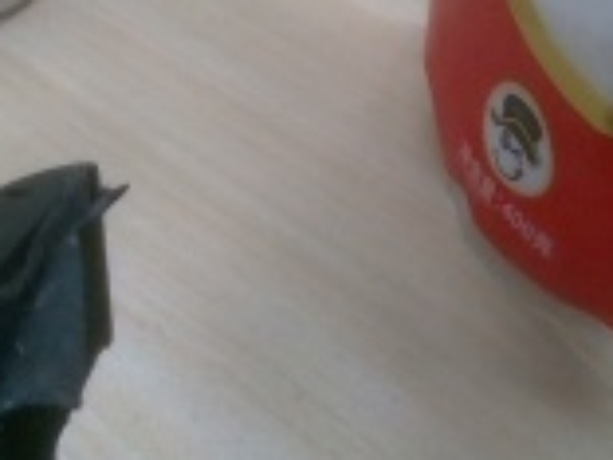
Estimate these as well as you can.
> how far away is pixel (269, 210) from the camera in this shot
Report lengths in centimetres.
20.0cm
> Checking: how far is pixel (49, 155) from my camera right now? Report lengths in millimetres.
204mm
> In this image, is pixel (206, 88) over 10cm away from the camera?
Yes
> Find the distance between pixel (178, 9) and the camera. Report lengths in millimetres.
239mm
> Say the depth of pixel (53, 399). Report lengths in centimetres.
8.4cm
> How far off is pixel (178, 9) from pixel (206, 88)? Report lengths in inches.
1.3in
